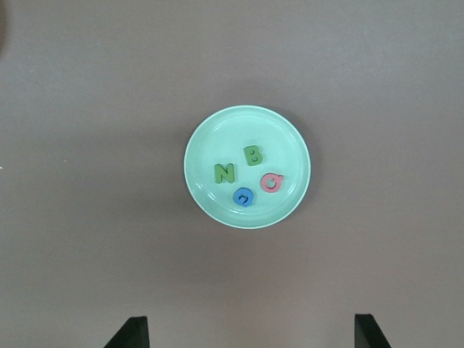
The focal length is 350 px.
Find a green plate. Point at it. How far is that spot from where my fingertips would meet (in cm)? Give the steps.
Where the fingertips would meet: pixel (251, 321), depth ~ 16.4 cm
Green plate: pixel (200, 149), depth ~ 55.6 cm
Forward = object depth - fingertip depth = 55.6 - 16.4 = 39.2 cm
Right of the fingertips ~ -10.7 cm
Down from the fingertips ~ -13.2 cm
Total distance = sqrt(forward**2 + right**2 + down**2) = sqrt(39.2**2 + (-10.7)**2 + (-13.2)**2) = 42.7 cm
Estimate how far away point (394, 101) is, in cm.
53.3
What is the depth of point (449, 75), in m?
0.519
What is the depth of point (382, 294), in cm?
63.1
